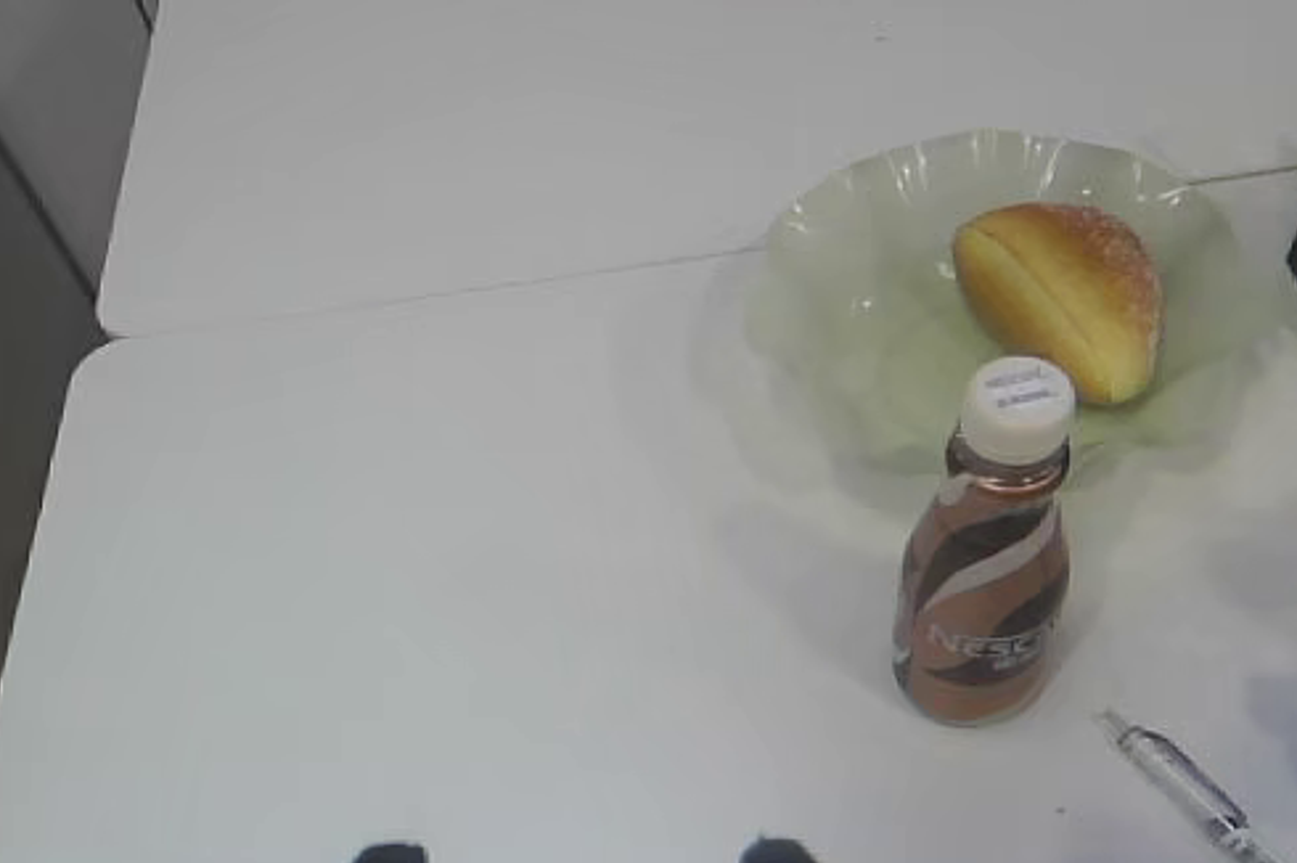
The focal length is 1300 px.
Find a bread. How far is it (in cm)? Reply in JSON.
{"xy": [1060, 263], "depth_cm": 56.7}
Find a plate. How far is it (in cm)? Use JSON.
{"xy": [832, 295], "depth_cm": 62.8}
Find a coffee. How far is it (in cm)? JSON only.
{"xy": [983, 551], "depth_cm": 43.0}
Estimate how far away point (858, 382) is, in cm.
61.5
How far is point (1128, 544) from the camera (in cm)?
54.8
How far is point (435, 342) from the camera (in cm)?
68.2
